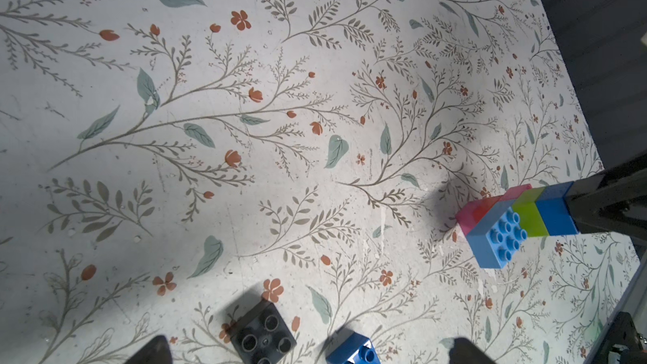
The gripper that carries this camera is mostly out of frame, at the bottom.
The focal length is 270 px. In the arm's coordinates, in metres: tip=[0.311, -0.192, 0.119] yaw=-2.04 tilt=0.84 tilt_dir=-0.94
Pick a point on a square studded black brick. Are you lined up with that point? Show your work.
Square studded black brick: at (263, 340)
Going straight down, the gripper lands at: (257, 317)
Error right in the picture ≈ 0.004 m
Error up in the picture ≈ -0.012 m
Picture right, in the arm's axes = (cos(yaw), sin(yaw)) = (cos(-2.04), sin(-2.04)) = (-0.452, -0.892)
Picture up, in the arm's axes = (-sin(yaw), cos(yaw)) = (0.892, -0.452)
Move = error right · picture right + error up · picture up = 0.004 · (-0.452, -0.892) + (-0.012) · (0.892, -0.452) = (-0.013, 0.002) m
Goal = tip + move = (0.311, -0.192) + (-0.013, 0.002) = (0.298, -0.190) m
Length of the move = √((-0.013)² + 0.002²) = 0.013 m
Lined up (within 0.02 m)? 0.013 < 0.02, so yes
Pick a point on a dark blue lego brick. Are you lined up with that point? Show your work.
Dark blue lego brick: at (354, 361)
Going straight down, the gripper lands at: (257, 317)
Error right in the picture ≈ 0.071 m
Error up in the picture ≈ -0.032 m
Picture right, in the arm's axes = (cos(yaw), sin(yaw)) = (cos(-2.04), sin(-2.04)) = (-0.452, -0.892)
Picture up, in the arm's axes = (-sin(yaw), cos(yaw)) = (0.892, -0.452)
Move = error right · picture right + error up · picture up = 0.071 · (-0.452, -0.892) + (-0.032) · (0.892, -0.452) = (-0.061, -0.049) m
Goal = tip + move = (0.311, -0.192) + (-0.061, -0.049) = (0.250, -0.241) m
Length of the move = √((-0.061)² + (-0.049)²) = 0.078 m
Lined up (within 0.02 m)? 0.078 ≥ 0.02, so no
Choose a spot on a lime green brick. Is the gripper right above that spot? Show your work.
Lime green brick: at (531, 222)
Going straight down, the gripper lands at: (257, 317)
Error right in the picture ≈ 0.225 m
Error up in the picture ≈ 0.065 m
Picture right, in the arm's axes = (cos(yaw), sin(yaw)) = (cos(-2.04), sin(-2.04)) = (-0.452, -0.892)
Picture up, in the arm's axes = (-sin(yaw), cos(yaw)) = (0.892, -0.452)
Move = error right · picture right + error up · picture up = 0.225 · (-0.452, -0.892) + 0.065 · (0.892, -0.452) = (-0.044, -0.230) m
Goal = tip + move = (0.311, -0.192) + (-0.044, -0.230) = (0.267, -0.422) m
Length of the move = √((-0.044)² + (-0.230)²) = 0.234 m
Lined up (within 0.02 m)? 0.234 ≥ 0.02, so no
